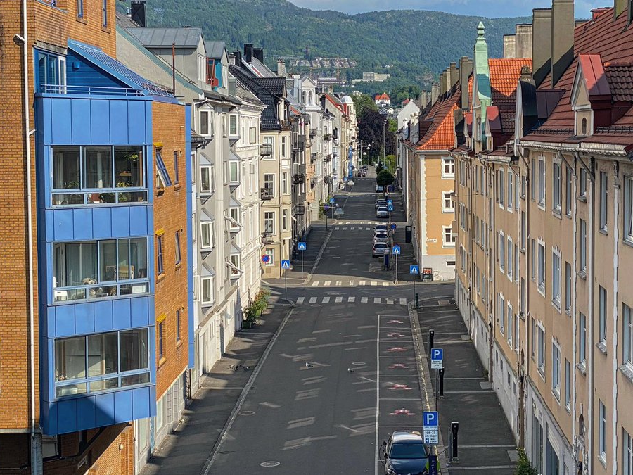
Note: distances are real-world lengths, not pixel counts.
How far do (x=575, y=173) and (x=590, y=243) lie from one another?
2151mm

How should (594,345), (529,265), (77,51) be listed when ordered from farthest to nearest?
(529,265)
(77,51)
(594,345)

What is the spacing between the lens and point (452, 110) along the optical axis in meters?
69.6

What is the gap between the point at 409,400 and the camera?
133 ft

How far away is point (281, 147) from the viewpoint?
249 ft

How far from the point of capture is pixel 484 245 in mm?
45890

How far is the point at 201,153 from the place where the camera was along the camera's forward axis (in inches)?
1657

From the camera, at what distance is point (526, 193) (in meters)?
32.2

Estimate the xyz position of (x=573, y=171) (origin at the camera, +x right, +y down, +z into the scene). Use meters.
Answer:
(5.85, -1.51, 23.28)

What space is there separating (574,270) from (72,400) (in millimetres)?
11927

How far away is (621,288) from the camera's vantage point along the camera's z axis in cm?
1842

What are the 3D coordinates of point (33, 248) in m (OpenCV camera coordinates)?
(-6.38, 0.25, 23.56)

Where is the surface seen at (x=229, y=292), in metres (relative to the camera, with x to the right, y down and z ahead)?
(-4.22, 2.67, 50.46)

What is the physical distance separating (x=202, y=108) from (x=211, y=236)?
542cm

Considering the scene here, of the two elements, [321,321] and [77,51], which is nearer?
[77,51]

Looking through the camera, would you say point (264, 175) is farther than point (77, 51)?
Yes

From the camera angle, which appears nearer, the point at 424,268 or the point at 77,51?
the point at 77,51

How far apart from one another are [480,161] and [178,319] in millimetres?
21053

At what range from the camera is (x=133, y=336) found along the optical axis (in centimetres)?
2506

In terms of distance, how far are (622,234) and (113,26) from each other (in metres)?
17.0

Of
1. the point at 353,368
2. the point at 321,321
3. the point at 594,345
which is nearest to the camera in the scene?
the point at 594,345

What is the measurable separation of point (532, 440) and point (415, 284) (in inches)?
1509

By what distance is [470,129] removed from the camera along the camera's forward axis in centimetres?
4977
